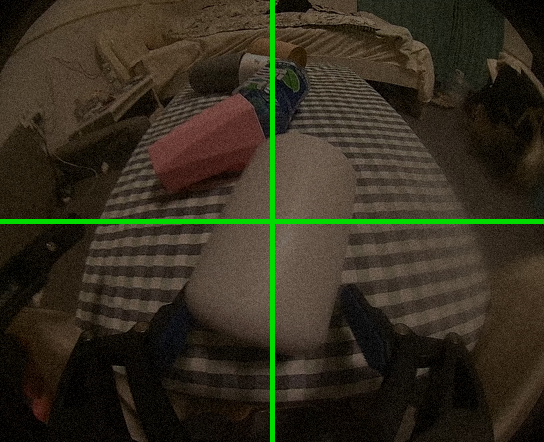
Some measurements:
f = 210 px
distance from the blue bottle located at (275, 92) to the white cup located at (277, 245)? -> 0.159 m
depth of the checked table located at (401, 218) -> 0.149 m
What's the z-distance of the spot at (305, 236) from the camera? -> 0.081 m
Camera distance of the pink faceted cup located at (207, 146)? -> 0.152 m
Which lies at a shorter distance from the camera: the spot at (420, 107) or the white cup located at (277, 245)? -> the white cup located at (277, 245)
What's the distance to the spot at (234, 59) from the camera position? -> 0.252 m
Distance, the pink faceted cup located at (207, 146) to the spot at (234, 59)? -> 0.229 m
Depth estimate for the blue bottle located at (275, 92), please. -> 0.165 m
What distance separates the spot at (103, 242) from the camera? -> 0.163 m
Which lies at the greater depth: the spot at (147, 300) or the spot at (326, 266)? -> the spot at (147, 300)
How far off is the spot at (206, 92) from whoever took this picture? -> 0.310 m
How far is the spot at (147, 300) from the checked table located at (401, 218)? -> 0.211 m
